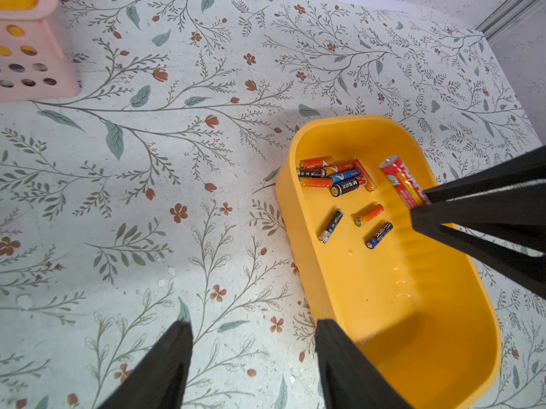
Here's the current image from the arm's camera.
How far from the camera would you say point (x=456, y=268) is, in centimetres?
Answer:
24.2 cm, roughly.
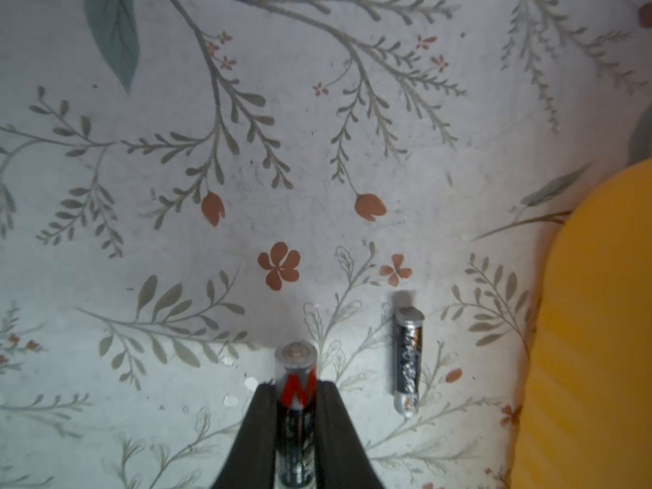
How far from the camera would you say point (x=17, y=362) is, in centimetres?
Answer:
9.5 cm, roughly.
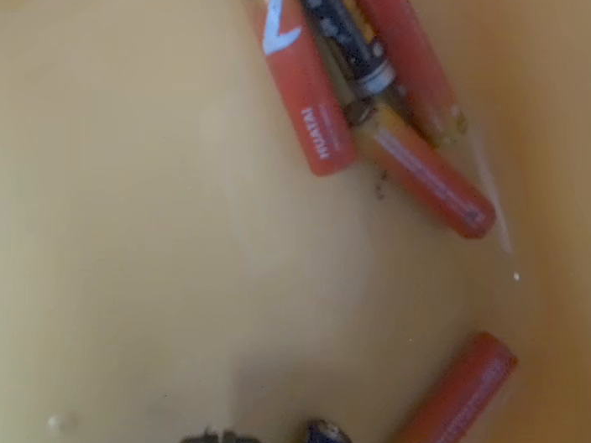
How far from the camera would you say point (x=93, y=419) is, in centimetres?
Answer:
10.9 cm, roughly.
